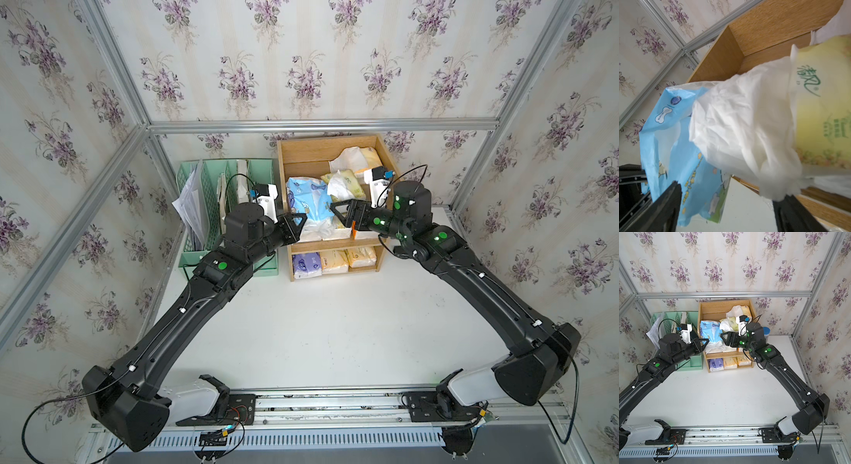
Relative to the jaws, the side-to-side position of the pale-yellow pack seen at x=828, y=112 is 7.0 centimetres to the right.
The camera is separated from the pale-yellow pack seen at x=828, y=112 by 8.6 centimetres.
